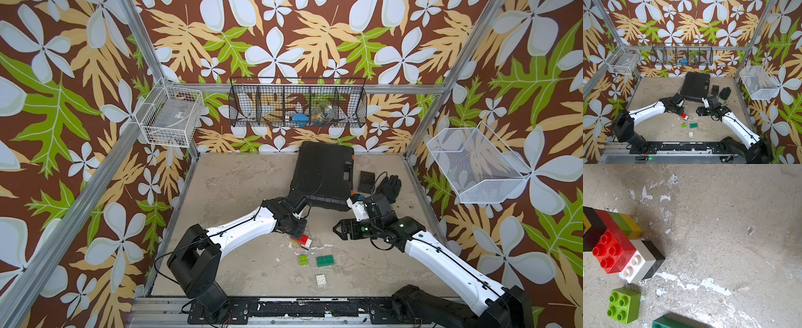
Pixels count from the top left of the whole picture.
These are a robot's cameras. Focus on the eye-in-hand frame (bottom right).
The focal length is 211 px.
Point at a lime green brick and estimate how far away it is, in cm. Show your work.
Position in the image: (623, 304)
Edge pixels: (609, 303), (639, 308)
Size in the image = √((639 − 609)² + (308 − 303)²) = 30 px
Actual size ≈ 3.8 cm
Depth = focal length × actual size / size in the image = 211 × 3.8 / 30 = 26.7 cm
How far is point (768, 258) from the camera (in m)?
0.21
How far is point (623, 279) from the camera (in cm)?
28.2
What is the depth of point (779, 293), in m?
0.20
